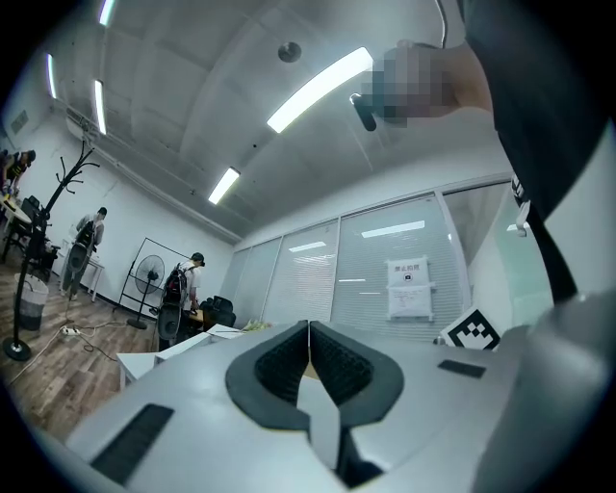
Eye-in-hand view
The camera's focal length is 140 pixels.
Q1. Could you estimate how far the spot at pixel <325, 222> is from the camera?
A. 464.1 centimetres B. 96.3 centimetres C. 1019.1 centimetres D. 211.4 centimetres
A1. D

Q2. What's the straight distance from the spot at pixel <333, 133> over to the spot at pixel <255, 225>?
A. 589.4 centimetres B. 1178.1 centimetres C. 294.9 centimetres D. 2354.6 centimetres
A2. C

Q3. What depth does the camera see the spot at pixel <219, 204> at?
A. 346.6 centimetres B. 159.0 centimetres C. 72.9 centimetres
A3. A

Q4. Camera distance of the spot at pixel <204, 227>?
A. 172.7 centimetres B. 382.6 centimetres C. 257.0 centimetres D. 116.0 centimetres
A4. B

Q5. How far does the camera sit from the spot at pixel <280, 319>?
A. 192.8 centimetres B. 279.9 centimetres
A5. A

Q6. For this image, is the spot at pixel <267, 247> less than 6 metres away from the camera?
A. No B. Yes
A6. B

